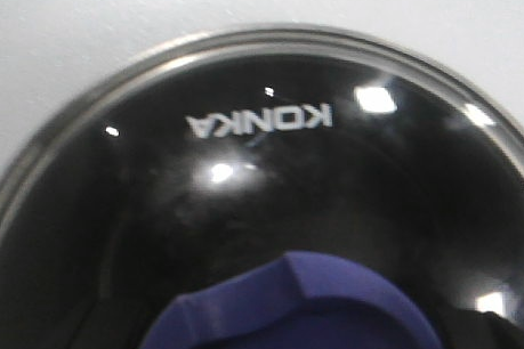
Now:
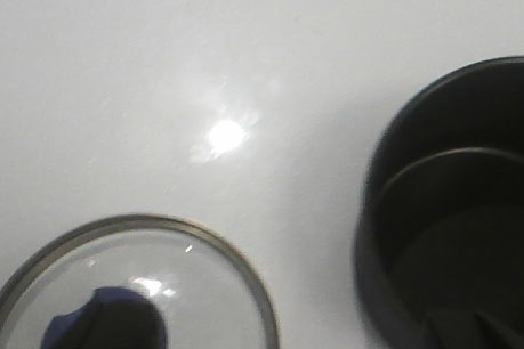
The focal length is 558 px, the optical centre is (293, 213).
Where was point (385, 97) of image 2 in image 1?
[126, 26]
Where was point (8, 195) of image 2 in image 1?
out of view
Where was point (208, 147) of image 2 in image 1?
out of view
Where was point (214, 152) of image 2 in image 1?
out of view
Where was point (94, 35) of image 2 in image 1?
out of view
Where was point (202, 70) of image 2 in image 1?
out of view
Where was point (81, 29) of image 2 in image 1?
out of view
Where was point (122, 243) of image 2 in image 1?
out of view
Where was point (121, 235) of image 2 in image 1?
out of view
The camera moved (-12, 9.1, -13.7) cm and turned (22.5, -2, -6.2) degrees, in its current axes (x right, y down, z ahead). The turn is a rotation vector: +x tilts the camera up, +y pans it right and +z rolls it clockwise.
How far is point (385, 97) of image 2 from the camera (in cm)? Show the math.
In image 1: (126, 26)
Lens distortion: small
With the camera's turn undone = (126, 26) rotated by (-22.5, 2, 6.2) degrees = (164, 237)
Disparity in x = 164 - 385 = -221 px
Pixels from centre = 164 - 293 = -129 px
Depth = (focal length * move right - pixels from centre * move ahead) / disparity = (558 * (-12) - (-129) * (-13.7)) / (-221) = (-6696 - 1767.3) / (-221) = -8463.3 / (-221) = 38.3 cm
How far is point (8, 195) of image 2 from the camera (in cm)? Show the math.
In image 1: out of view, so can't triangulate
Depth by eye: about 35.9 cm
